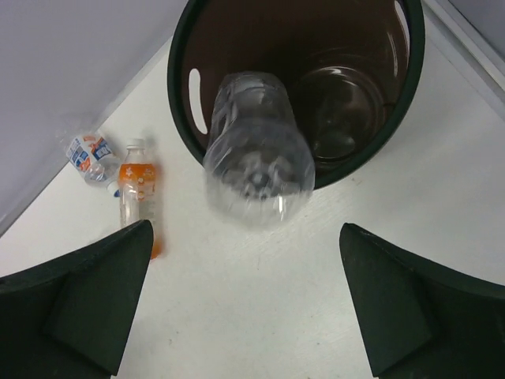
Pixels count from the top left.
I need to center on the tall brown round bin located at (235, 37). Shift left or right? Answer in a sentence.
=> For the tall brown round bin, it's left.
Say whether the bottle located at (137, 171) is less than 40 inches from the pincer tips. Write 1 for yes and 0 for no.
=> 1
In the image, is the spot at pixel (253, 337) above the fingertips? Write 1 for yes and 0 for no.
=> 0.
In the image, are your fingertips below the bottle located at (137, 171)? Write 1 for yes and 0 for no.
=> 1.
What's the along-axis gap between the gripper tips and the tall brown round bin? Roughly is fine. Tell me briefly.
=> 9 inches or so.
